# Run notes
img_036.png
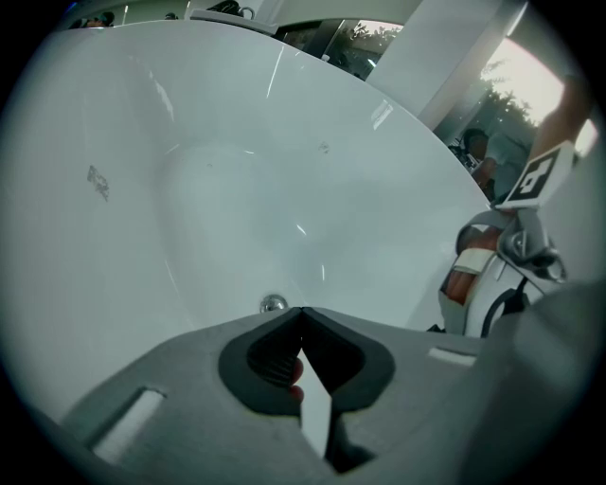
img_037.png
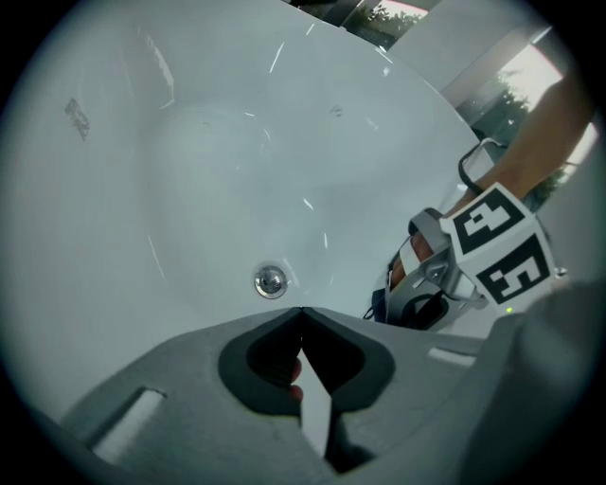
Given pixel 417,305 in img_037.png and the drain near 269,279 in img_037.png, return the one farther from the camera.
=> drain near 269,279 in img_037.png
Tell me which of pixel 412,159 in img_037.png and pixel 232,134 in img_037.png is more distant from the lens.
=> pixel 232,134 in img_037.png
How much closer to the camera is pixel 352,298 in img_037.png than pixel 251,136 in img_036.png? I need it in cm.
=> 16.6
